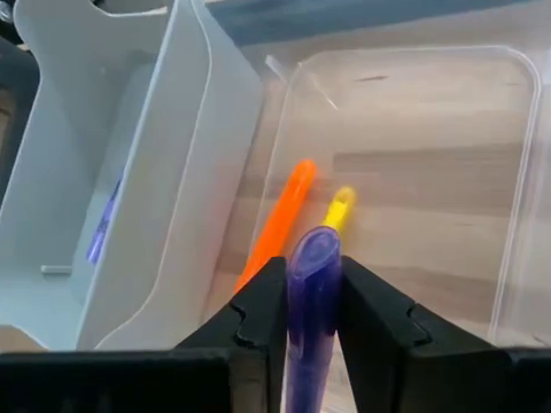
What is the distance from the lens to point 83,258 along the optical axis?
0.266 m

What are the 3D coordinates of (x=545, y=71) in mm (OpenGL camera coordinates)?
(112, 56, -151)

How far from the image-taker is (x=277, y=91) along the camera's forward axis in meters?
0.212

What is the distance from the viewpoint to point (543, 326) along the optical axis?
13.9 centimetres

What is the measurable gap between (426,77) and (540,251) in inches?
3.56

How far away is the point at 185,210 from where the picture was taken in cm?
17.0

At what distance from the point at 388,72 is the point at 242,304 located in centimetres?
15.2

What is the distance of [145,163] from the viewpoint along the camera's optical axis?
14.8 centimetres

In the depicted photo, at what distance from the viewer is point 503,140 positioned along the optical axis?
155 mm

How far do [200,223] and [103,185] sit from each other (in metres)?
0.125

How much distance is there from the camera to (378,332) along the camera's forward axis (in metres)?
0.069

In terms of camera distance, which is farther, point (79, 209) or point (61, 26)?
point (79, 209)

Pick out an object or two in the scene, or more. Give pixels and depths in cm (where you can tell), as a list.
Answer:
- clear plastic bin (530, 172)
- thin purple marker (310, 286): 8.8 cm

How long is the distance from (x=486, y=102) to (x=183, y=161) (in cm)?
13.5

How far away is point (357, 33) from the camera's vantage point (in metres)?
0.195

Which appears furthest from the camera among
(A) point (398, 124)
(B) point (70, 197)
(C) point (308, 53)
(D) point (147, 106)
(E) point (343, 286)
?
(B) point (70, 197)

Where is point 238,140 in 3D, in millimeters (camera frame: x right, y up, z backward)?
(-20, 35, -197)

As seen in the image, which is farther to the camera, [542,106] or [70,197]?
[70,197]
